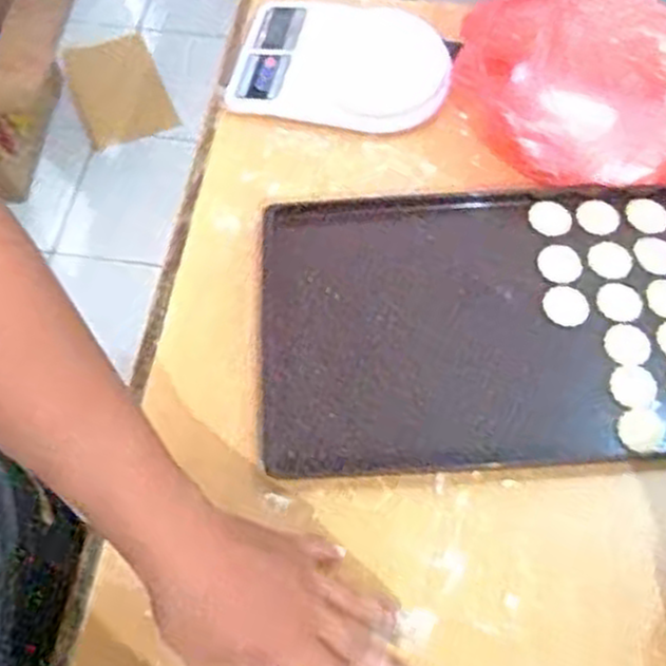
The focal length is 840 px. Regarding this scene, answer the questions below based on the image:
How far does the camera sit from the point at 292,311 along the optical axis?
2.279ft

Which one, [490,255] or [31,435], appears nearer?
[31,435]

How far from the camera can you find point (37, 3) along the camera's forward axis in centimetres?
152.6

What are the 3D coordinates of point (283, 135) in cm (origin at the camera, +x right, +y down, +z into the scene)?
(-4.5, -17.9, 75.7)

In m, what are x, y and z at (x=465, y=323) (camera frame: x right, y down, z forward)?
(0.108, -0.008, 0.679)

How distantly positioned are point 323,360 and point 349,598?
0.20 metres

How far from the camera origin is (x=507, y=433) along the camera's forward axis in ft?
2.08

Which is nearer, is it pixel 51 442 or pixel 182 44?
pixel 51 442

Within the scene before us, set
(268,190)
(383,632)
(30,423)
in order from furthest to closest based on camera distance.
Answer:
(268,190)
(383,632)
(30,423)

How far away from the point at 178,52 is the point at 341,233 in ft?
4.32

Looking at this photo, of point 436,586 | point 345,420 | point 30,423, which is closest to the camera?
point 30,423

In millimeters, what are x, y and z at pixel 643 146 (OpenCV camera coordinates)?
(262, -158, 695)

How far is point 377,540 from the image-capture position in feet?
1.99

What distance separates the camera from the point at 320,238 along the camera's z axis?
0.72 m

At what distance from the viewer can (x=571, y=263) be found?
2.278ft

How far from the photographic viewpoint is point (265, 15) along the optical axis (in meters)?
0.80

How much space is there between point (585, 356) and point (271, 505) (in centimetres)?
26.9

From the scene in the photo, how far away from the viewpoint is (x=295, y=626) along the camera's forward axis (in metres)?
0.50

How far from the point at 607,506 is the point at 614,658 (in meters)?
0.10

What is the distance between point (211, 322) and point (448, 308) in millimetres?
193

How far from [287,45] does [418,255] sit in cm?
25.2

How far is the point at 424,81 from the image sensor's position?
76.6 centimetres
